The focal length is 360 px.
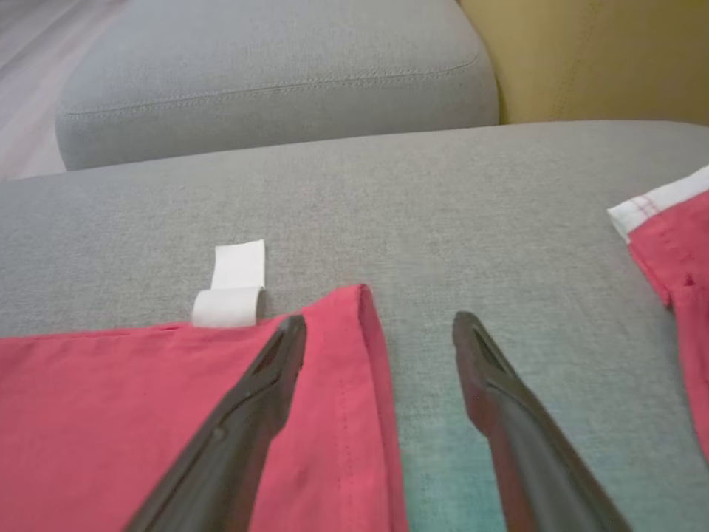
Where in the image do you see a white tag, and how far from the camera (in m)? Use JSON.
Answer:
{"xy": [232, 287], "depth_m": 0.176}

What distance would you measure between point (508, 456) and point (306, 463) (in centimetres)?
7.8

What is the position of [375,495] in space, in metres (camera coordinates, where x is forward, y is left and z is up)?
(0.110, -0.007, -0.074)

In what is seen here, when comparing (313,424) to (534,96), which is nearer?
(313,424)

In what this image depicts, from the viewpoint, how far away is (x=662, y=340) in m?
0.14

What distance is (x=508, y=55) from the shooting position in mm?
447

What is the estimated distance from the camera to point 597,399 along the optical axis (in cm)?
13.0

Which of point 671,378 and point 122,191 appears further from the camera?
point 122,191

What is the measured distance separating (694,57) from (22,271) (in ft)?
1.86

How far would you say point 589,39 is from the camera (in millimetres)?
343

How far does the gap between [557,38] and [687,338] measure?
35.7 centimetres

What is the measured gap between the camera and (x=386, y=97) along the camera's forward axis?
422 mm

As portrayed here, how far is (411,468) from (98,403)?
4.75 inches

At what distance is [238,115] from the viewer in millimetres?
424

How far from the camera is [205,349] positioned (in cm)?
14.7

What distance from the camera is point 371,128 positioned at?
1.427 feet

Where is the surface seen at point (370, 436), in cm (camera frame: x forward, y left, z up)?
(12.1, -0.5, -5.9)

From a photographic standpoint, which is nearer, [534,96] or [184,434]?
[184,434]
